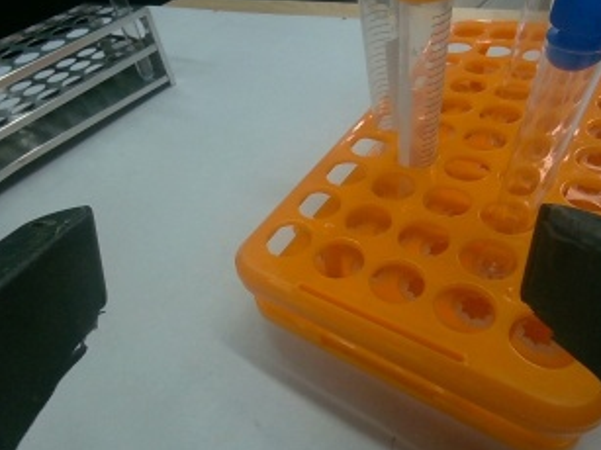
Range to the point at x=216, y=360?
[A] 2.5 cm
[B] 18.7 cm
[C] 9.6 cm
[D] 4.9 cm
B
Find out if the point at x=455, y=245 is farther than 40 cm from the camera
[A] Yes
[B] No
B
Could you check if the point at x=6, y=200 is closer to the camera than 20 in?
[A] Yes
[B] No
A
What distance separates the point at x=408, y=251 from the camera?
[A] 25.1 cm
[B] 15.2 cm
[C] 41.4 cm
B
